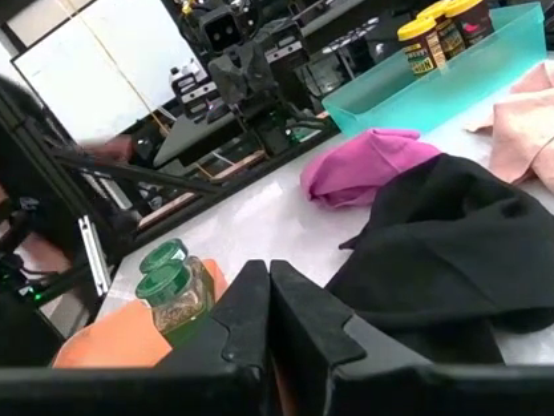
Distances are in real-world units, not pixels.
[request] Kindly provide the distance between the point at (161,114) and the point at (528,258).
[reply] 3098 mm
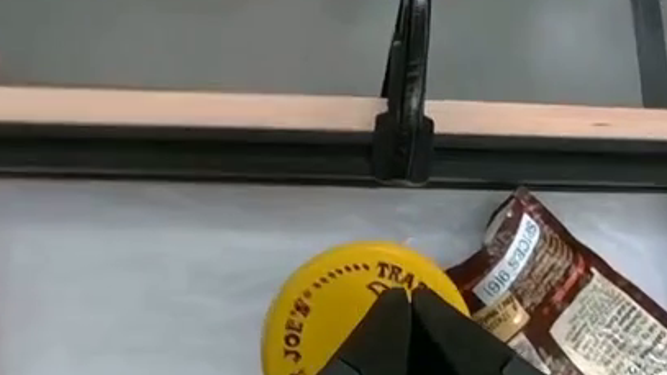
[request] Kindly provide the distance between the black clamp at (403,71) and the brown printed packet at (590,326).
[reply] 132 mm
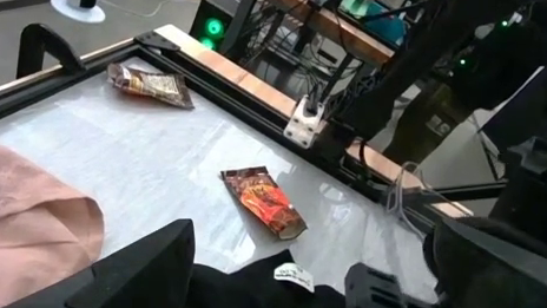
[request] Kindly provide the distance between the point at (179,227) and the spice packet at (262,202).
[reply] 423 mm
